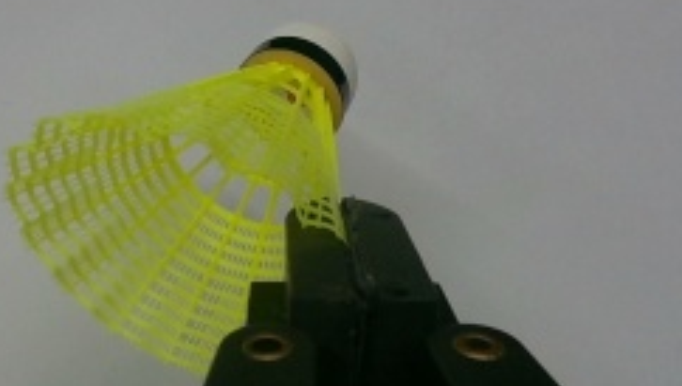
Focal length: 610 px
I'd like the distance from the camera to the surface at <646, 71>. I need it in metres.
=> 0.247
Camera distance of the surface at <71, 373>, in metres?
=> 0.156
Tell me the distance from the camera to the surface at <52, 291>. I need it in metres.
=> 0.168
